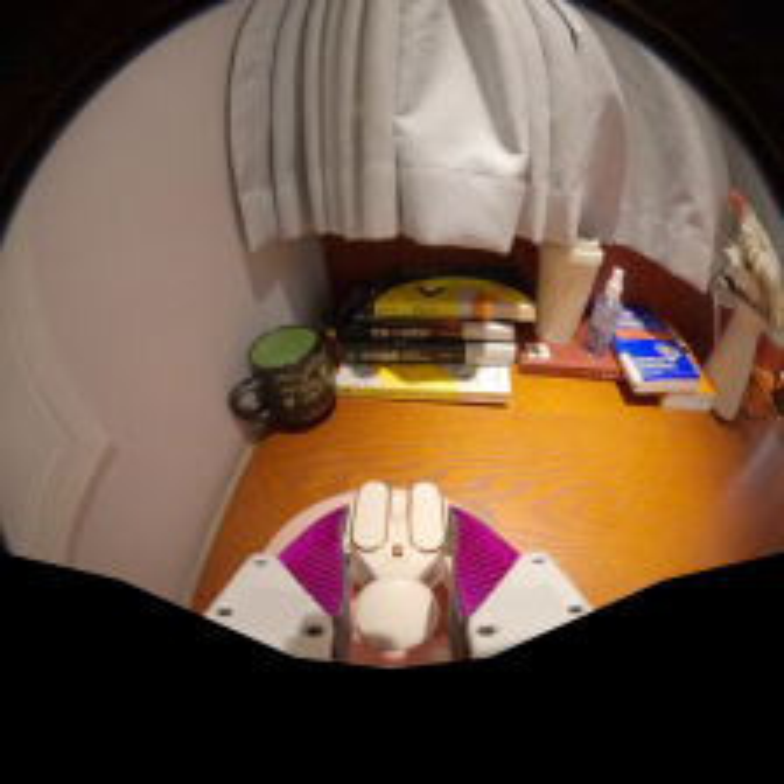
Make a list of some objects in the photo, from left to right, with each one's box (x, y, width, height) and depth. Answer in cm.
black mug: [228, 326, 108, 104], 29.7 cm
book: [326, 318, 188, 25], 36.6 cm
book: [336, 364, 175, 42], 38.1 cm
book: [340, 340, 178, 28], 38.1 cm
book: [340, 262, 196, 60], 39.7 cm
book: [518, 318, 105, 64], 37.6 cm
white tumbler: [536, 238, 66, 108], 31.5 cm
clear spray bottle: [581, 266, 42, 91], 31.6 cm

